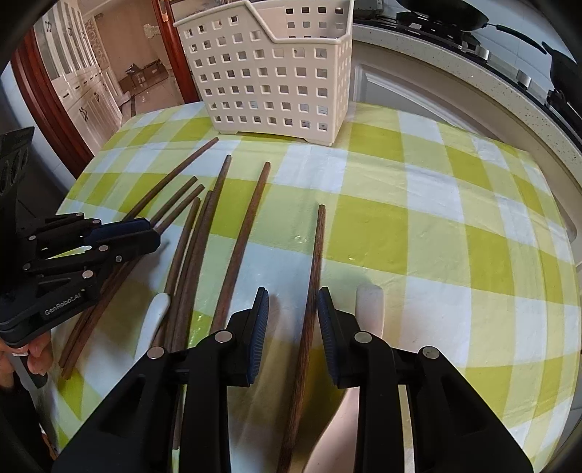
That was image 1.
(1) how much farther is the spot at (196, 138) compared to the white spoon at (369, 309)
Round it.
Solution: 12 cm
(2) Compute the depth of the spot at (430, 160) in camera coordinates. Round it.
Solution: 19 cm
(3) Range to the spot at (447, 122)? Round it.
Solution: 32 cm
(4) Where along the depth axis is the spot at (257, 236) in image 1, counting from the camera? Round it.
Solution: 16 cm
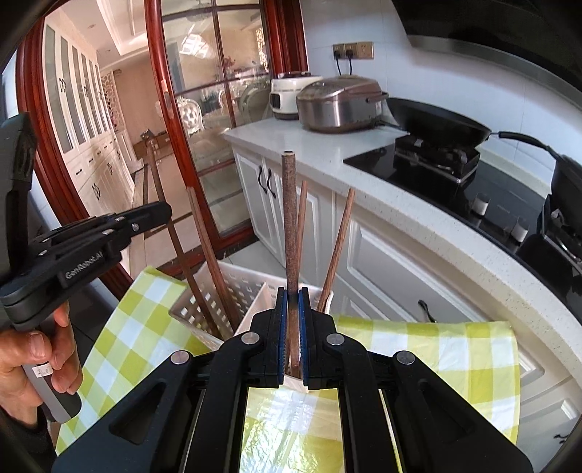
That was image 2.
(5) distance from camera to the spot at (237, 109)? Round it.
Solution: 114 cm
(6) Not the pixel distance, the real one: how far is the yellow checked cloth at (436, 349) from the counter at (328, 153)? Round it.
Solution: 55 cm
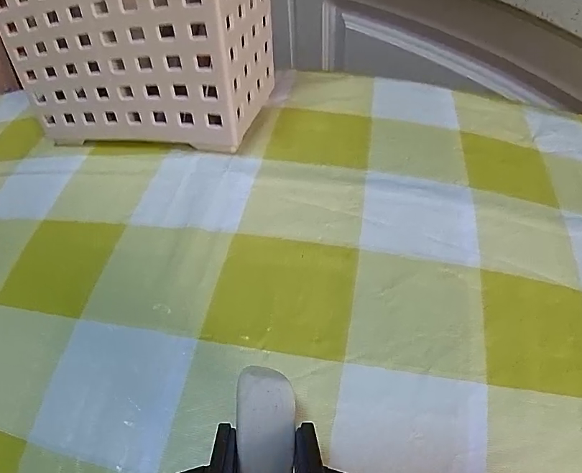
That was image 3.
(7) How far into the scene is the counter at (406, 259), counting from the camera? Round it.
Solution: 19 cm
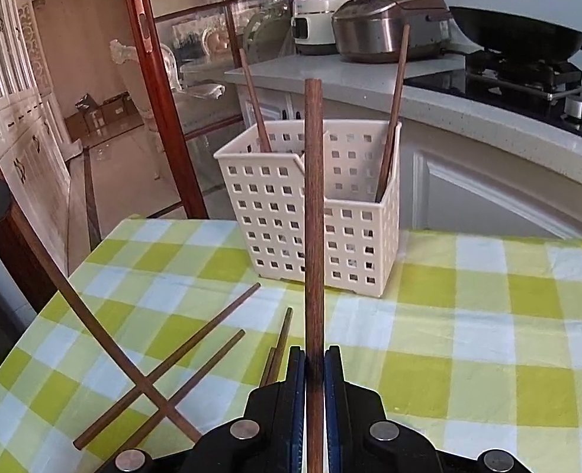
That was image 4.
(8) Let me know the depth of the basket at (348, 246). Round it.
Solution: 32 cm
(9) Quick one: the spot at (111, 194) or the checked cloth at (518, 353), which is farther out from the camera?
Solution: the spot at (111, 194)
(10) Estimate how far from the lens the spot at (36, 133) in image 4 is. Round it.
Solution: 216 cm
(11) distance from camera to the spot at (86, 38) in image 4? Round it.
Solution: 427 cm
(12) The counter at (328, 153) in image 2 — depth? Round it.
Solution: 60 cm
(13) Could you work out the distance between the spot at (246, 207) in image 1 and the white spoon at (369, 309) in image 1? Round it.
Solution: 12 cm
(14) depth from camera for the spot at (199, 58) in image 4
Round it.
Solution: 129 cm
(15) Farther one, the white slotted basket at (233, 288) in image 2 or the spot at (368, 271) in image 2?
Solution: the spot at (368, 271) in image 2
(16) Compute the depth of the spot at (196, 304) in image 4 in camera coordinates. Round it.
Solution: 38 cm
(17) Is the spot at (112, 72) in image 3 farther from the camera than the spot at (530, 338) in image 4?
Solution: nope
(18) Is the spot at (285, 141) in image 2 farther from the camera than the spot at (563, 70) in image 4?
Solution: yep
